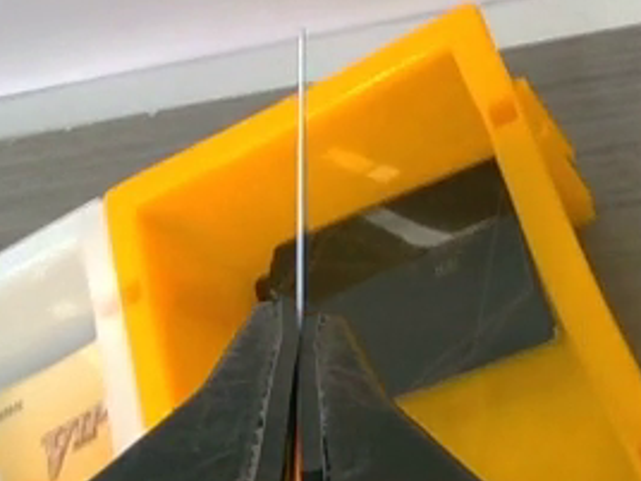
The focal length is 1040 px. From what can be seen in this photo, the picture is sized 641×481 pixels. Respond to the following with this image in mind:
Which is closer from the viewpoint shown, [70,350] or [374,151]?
[374,151]

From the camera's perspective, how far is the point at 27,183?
43.1cm

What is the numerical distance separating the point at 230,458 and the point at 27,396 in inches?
10.99

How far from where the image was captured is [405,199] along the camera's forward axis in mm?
313

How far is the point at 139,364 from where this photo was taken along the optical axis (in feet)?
0.899

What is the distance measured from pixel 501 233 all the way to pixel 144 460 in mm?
219

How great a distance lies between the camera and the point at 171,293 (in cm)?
28.7

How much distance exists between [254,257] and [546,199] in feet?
0.361

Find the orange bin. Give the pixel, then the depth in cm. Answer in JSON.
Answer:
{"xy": [572, 288], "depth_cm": 22.9}

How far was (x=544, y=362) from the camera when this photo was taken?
0.987ft

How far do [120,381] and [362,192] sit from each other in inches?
3.51

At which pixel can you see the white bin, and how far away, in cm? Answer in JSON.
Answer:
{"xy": [37, 419], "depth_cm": 34.8}

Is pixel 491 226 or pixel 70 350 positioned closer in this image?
pixel 491 226

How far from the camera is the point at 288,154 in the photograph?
11.20 inches

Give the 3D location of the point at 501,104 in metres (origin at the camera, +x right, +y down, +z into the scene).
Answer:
(0.043, -0.033, 0.249)

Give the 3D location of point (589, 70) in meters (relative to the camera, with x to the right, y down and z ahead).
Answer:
(0.086, -0.054, 0.329)

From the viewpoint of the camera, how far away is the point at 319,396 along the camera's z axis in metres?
0.109

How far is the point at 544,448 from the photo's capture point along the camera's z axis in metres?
0.294
